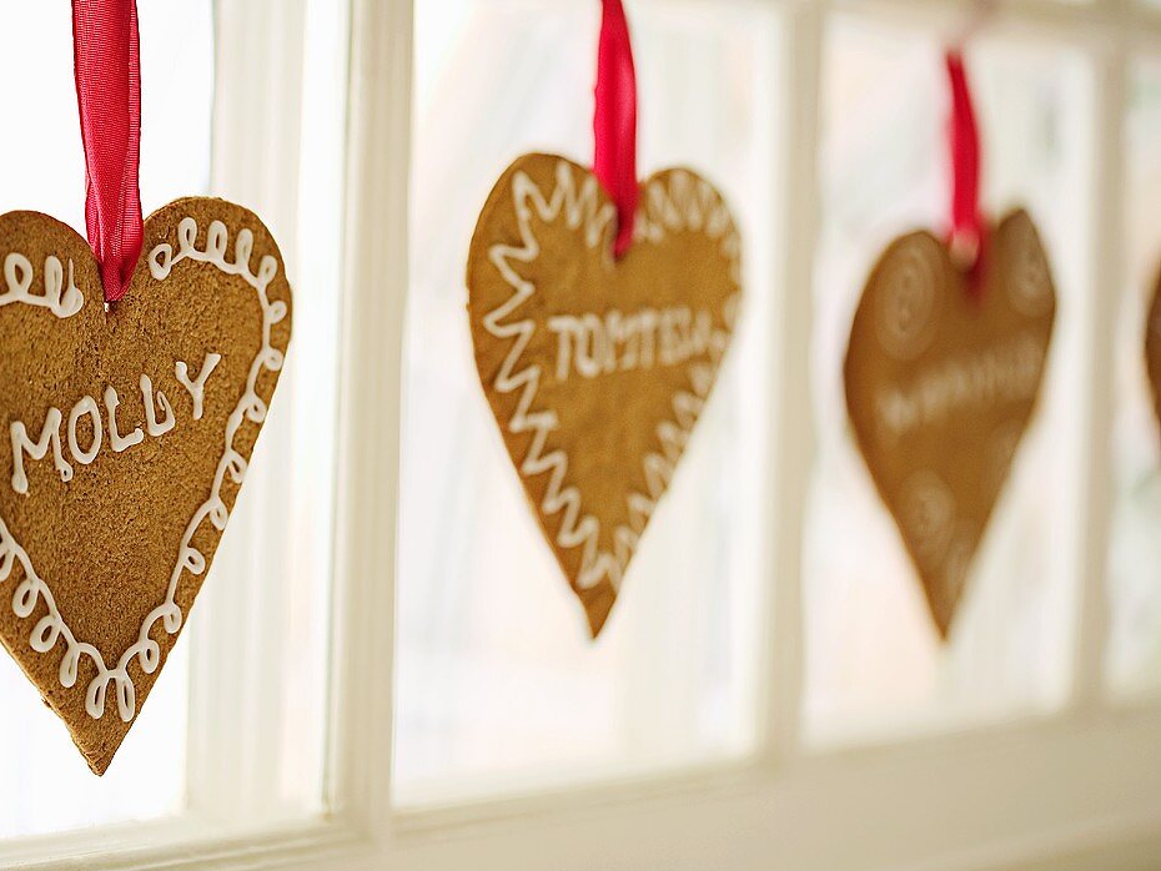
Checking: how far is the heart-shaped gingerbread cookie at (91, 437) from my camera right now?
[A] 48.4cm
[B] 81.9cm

A

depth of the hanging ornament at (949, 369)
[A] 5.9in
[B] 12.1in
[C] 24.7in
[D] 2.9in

C

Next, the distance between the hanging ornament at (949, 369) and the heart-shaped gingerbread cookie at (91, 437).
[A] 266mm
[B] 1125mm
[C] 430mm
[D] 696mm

A

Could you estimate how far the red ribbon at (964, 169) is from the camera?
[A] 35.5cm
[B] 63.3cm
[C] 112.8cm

B

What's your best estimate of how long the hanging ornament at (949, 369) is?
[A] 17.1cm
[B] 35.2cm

A

